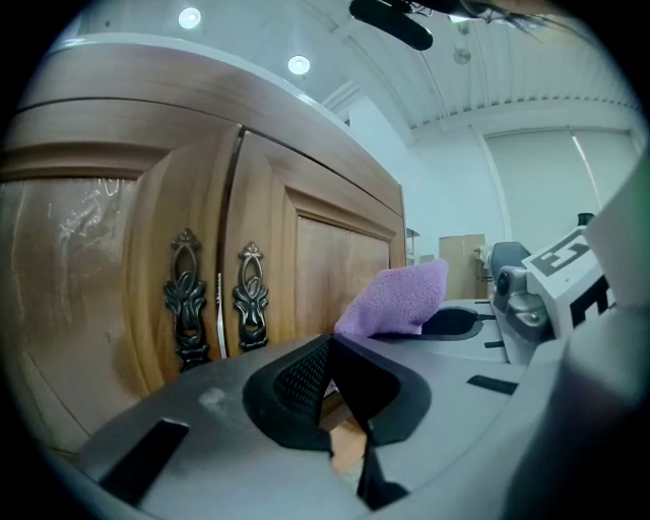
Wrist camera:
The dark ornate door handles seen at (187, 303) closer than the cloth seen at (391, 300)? yes
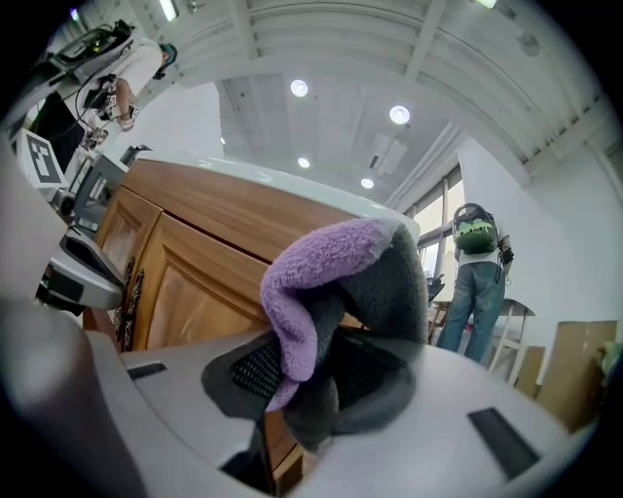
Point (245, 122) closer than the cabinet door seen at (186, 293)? no
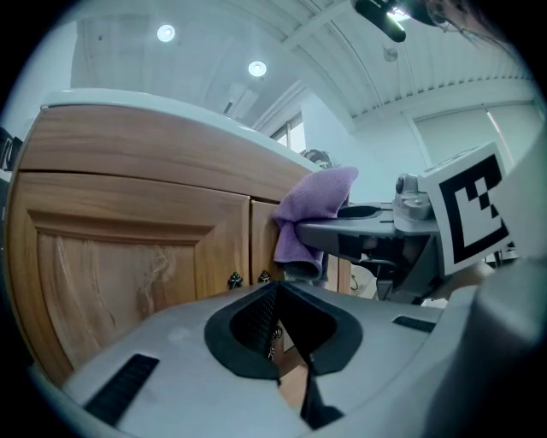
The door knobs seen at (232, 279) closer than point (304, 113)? yes
